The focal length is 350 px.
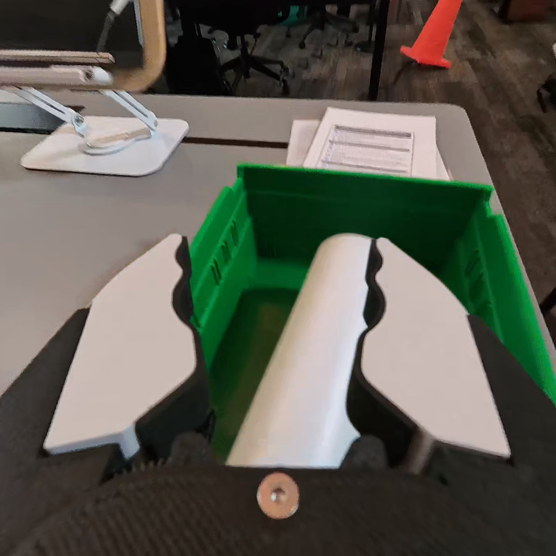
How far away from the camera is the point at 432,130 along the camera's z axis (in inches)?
20.53

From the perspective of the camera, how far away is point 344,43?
302.9 centimetres

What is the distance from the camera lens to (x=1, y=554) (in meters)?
0.050

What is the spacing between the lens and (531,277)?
4.047ft

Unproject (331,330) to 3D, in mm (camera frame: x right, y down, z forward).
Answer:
(26, 24, 167)

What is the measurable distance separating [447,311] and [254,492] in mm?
66

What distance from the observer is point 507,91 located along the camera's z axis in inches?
87.08

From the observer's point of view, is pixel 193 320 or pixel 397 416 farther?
pixel 193 320

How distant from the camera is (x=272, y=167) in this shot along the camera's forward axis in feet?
0.967

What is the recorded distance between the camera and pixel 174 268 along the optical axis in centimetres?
10.7

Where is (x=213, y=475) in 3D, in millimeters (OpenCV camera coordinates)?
(-10, 30, 55)

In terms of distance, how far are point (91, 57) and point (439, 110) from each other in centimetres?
51.8

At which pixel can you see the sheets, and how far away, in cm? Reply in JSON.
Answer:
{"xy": [368, 143], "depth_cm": 50.5}

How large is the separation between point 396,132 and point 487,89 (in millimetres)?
2357

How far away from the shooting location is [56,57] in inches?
14.57

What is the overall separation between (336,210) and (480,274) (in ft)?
0.418

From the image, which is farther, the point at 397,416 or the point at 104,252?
the point at 104,252
